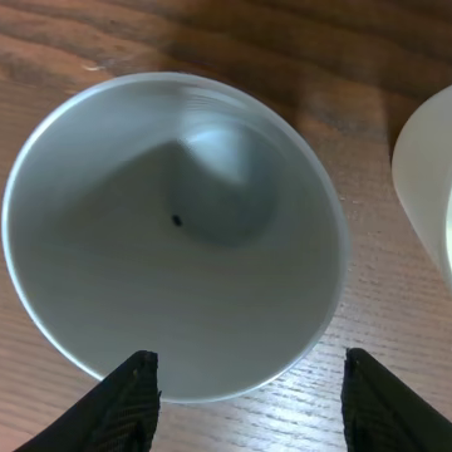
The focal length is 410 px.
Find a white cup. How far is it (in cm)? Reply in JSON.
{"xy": [177, 232], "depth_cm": 16.6}
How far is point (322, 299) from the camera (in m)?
0.10
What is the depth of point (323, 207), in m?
0.09
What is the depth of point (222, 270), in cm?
15.4
